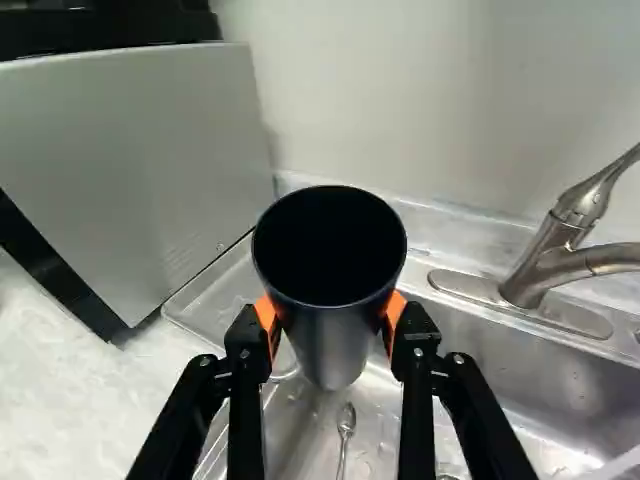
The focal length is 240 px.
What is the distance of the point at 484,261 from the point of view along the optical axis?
0.448m

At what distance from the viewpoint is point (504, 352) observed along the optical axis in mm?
382

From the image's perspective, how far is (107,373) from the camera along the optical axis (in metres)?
0.302

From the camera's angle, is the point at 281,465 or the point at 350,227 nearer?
the point at 350,227

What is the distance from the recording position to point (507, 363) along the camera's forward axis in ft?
1.276

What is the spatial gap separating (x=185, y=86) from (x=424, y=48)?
327mm

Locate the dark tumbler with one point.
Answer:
[332,350]

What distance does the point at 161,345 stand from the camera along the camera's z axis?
1.092 ft

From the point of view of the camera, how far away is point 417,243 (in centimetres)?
48.5

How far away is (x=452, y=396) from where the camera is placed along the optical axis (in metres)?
0.112

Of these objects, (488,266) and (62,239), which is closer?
(62,239)

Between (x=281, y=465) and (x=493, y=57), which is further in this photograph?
(x=281, y=465)

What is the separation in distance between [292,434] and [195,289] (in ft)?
0.884

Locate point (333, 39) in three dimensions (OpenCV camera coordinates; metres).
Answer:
(0.005, -0.331, 0.366)

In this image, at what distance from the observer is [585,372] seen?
0.339 m

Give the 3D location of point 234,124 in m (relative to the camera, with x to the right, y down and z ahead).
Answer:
(-0.153, -0.203, 0.379)

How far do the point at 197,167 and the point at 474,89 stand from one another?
412mm

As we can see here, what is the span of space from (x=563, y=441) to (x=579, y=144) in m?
0.487
